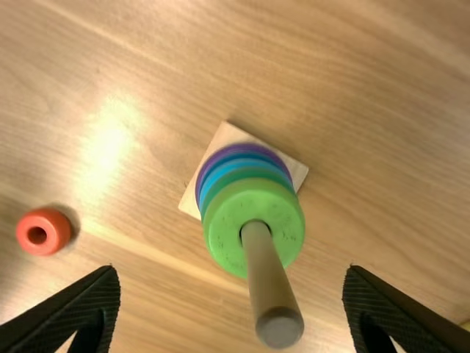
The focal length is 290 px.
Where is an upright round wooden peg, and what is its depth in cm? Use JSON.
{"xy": [274, 295], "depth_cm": 9.1}
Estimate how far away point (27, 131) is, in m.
0.247
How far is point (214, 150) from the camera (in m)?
0.234
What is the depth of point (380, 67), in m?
0.240
